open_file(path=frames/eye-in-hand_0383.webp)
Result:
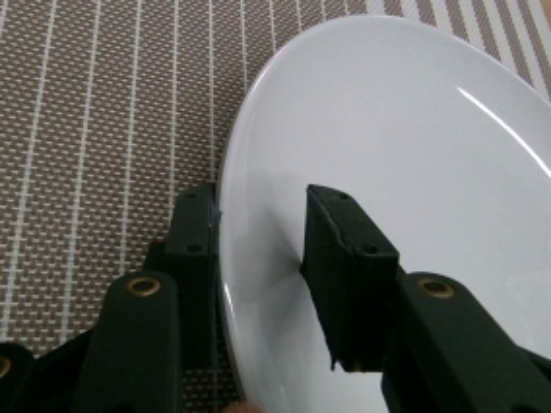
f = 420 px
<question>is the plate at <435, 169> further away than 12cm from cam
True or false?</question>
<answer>true</answer>
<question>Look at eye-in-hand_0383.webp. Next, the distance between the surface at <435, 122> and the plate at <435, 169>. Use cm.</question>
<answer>around 2.1cm</answer>
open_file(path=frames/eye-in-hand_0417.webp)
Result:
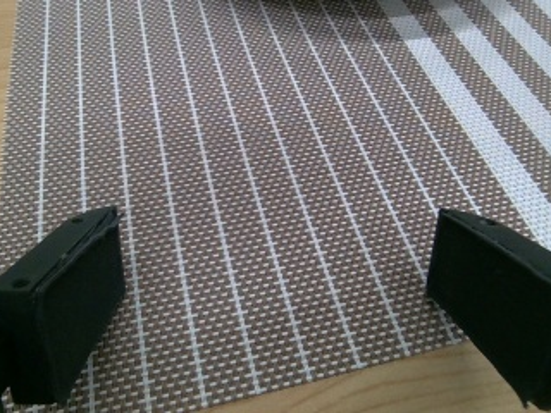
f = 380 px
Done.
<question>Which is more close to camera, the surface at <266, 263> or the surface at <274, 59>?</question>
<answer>the surface at <266, 263></answer>
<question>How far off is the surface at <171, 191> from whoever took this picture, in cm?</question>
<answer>around 11.2cm</answer>
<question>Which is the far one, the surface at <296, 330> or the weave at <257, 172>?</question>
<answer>the weave at <257, 172></answer>
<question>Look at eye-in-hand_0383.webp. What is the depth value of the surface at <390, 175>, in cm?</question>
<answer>around 15.6cm</answer>
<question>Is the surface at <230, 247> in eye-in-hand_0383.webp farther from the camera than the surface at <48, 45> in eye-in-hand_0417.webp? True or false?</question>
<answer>false</answer>
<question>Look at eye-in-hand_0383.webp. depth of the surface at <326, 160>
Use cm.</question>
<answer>around 13.4cm</answer>
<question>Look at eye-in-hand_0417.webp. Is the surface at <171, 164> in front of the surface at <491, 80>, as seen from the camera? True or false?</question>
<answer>true</answer>
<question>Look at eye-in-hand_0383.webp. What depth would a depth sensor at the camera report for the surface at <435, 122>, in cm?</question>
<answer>around 17.9cm</answer>
